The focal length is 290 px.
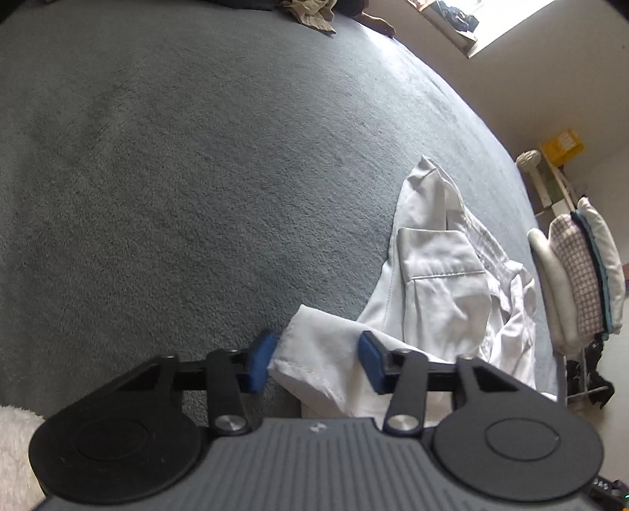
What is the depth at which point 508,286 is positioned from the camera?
0.37 metres

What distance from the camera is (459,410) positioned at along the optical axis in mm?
61

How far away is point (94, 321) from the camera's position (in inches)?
4.48

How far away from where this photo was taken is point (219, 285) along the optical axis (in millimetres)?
157

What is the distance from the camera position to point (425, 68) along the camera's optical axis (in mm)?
699

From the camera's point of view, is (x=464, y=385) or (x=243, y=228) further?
(x=243, y=228)

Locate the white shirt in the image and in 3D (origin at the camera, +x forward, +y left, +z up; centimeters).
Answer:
(444, 283), at (24.3, -11.3, -1.1)

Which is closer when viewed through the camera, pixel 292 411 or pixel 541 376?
pixel 292 411

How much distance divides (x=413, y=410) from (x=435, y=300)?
0.18m

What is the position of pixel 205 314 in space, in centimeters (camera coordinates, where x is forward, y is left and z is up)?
(14.8, 5.9, -2.3)

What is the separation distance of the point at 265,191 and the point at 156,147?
0.08 m

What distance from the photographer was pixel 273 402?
146mm

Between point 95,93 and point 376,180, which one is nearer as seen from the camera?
point 95,93

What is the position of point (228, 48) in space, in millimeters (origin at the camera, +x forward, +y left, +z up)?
(226, 88, 225)

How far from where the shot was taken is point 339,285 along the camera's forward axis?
0.20 metres

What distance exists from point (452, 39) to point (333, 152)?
165.4 cm

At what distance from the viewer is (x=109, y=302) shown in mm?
121

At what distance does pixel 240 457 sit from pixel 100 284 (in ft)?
0.39
